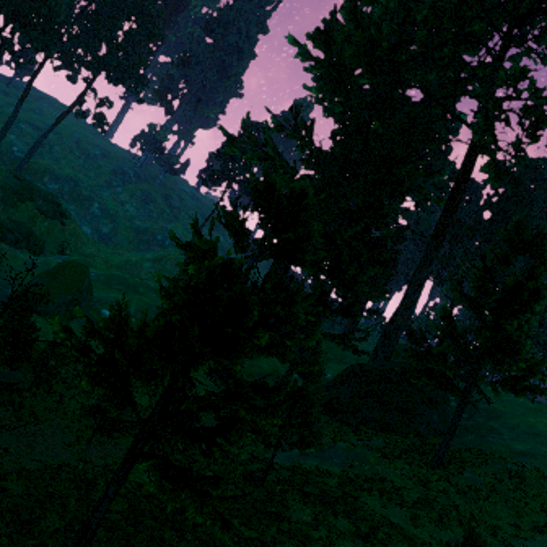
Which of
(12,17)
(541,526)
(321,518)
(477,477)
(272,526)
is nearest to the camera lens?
(272,526)

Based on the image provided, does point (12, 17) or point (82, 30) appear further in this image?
point (82, 30)

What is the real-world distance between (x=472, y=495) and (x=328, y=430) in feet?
34.3

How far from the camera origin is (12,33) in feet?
201

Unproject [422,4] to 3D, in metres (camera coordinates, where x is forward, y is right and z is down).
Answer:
(44.90, 13.64, -24.72)

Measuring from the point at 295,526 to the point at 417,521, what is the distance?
6932 mm

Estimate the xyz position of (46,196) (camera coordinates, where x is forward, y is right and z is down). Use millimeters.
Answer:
(67496, -28860, -10228)

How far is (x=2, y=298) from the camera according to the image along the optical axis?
4253 centimetres

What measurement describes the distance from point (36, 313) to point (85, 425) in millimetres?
16616

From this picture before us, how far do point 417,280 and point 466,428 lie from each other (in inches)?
466

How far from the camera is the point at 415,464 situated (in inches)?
1211

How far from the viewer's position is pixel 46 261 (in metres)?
53.1

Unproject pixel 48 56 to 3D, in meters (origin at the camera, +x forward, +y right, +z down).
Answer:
(72.46, -31.58, -30.86)

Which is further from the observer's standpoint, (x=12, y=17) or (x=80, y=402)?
(x=12, y=17)

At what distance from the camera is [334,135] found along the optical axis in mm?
41792

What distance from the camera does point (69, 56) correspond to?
7415 centimetres

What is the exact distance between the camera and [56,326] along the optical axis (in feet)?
39.1

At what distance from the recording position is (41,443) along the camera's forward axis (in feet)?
81.6

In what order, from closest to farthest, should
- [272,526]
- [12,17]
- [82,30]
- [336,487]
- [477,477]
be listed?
[272,526]
[336,487]
[477,477]
[12,17]
[82,30]

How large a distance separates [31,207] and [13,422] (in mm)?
46842

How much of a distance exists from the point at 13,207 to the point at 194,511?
61925 millimetres

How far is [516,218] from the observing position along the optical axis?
32.1 metres

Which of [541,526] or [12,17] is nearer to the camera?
[541,526]
